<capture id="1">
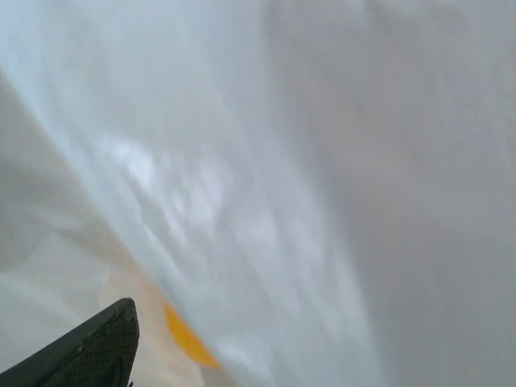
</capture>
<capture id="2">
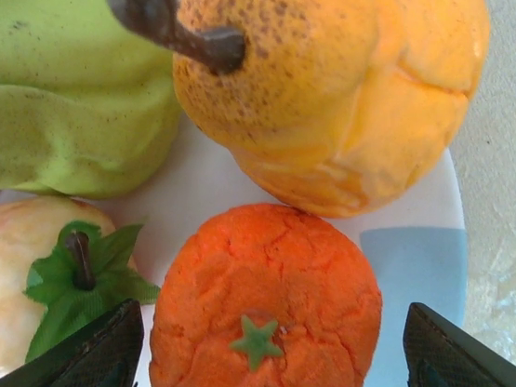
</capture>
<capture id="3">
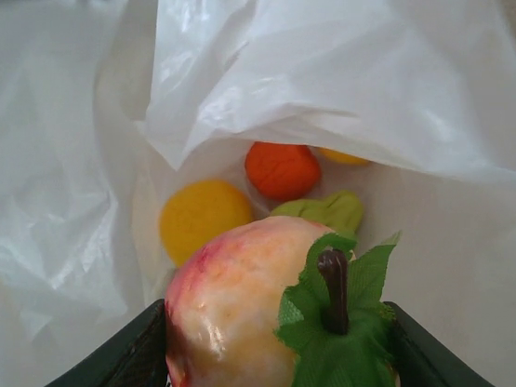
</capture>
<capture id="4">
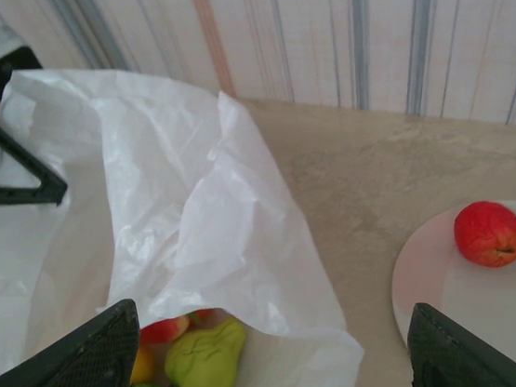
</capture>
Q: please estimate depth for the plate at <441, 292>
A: 35.7 cm
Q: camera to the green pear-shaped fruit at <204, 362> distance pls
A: 31.4 cm
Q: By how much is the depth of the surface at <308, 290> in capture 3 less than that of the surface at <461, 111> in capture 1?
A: 14.0 cm
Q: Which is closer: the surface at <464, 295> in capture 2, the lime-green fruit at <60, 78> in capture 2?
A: the lime-green fruit at <60, 78> in capture 2
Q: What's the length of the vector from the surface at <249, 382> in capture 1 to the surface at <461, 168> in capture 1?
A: 18.9 cm
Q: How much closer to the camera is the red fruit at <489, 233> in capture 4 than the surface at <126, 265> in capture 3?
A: 5.3 cm
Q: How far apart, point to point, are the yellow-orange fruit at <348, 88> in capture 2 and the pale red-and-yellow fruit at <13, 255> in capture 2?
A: 8.6 cm
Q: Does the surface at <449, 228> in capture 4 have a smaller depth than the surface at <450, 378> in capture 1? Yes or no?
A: no
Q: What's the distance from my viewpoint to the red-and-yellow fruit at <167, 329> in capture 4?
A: 33.9 cm
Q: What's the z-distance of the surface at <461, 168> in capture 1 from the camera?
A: 20.7 cm
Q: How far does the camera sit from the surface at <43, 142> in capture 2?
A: 7.8 cm
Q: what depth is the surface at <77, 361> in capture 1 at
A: 7.3 cm
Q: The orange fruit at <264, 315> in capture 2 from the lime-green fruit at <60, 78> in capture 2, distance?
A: 6.4 cm
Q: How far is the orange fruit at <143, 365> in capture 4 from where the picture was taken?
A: 34.0 cm
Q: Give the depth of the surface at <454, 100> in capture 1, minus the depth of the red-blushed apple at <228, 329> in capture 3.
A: 14.5 cm
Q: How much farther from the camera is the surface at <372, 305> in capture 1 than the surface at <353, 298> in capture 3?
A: 13.1 cm
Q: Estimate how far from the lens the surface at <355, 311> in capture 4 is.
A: 36.9 cm
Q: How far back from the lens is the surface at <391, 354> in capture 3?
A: 7.9 cm
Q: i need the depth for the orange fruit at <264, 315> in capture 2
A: 7.5 cm
